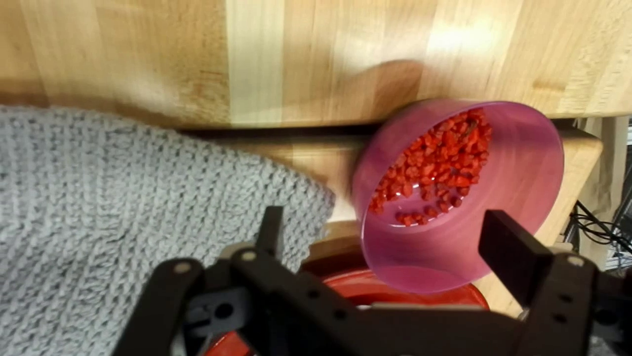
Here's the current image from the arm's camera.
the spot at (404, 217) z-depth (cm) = 24
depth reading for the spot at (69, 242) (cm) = 18
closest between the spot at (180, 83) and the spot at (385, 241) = spot at (180, 83)
